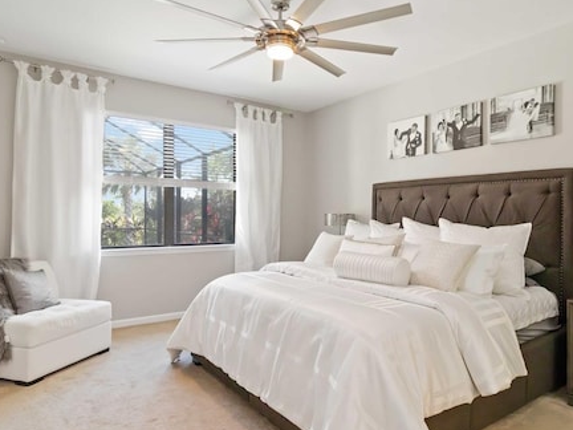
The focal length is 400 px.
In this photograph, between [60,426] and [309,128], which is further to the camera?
[309,128]

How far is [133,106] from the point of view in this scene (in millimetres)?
4359

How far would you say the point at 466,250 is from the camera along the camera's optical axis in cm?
256

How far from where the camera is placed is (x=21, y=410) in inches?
95.3

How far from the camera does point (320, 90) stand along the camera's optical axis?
462cm

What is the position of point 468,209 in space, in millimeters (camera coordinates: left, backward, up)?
(-1597, -3411, 49)

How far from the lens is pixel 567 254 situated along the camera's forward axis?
2.82 meters

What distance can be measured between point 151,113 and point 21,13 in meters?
1.55

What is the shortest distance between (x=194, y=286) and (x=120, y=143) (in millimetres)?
1786

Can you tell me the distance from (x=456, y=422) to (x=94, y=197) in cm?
368

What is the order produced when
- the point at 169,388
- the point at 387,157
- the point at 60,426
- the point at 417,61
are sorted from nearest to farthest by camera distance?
the point at 60,426 → the point at 169,388 → the point at 417,61 → the point at 387,157

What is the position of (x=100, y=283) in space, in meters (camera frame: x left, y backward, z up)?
(1.93, -4.18, -0.72)

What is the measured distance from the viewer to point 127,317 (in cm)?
433

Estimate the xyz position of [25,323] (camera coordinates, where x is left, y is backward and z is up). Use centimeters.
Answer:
(182, -282, -76)

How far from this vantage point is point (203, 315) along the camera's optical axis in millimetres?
2952

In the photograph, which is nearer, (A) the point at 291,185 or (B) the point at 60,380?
(B) the point at 60,380

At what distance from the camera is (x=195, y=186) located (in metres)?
4.77

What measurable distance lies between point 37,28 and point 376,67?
9.41 ft

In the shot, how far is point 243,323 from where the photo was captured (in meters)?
2.50

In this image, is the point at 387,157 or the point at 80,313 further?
the point at 387,157

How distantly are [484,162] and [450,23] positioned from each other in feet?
3.93

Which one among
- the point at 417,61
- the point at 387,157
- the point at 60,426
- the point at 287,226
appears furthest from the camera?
the point at 287,226

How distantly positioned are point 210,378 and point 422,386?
1.70 metres
